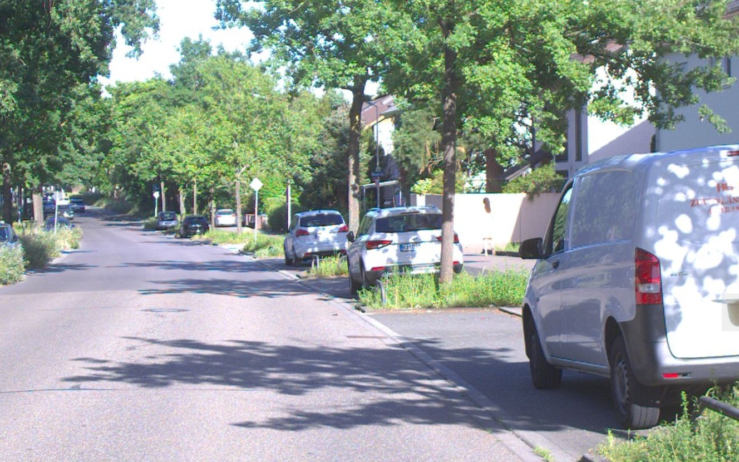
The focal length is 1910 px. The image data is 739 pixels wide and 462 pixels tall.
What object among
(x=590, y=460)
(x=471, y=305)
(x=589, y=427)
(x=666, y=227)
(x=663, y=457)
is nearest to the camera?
(x=663, y=457)

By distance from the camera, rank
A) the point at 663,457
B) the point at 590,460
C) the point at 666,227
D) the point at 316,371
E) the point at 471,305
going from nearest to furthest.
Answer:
the point at 663,457 → the point at 590,460 → the point at 666,227 → the point at 316,371 → the point at 471,305

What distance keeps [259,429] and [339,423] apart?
31.3 inches

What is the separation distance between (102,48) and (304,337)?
20.4 meters

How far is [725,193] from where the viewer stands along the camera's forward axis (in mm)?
12609

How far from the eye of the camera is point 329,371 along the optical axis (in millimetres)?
18531

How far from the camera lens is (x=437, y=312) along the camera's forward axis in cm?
2824

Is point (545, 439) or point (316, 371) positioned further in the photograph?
point (316, 371)

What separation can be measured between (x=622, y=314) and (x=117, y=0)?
3439 centimetres

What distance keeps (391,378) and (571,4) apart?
389 inches

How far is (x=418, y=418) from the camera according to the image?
1447cm

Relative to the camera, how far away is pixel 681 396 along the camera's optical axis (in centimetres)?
1305

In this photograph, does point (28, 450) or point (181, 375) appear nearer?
point (28, 450)

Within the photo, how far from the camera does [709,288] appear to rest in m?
12.5

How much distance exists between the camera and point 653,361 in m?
12.8

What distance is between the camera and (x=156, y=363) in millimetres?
19320

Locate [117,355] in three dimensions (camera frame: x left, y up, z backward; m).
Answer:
(2.67, -1.31, -20.05)

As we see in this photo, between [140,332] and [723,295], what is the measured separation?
42.3 ft

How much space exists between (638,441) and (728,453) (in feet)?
9.93

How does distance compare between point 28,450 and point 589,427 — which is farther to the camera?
point 589,427

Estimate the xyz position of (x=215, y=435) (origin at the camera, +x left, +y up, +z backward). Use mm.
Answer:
(1058, -1389, -13016)

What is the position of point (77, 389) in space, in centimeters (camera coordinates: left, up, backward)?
(252, -136, -1639)

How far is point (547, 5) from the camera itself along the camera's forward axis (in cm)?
2736
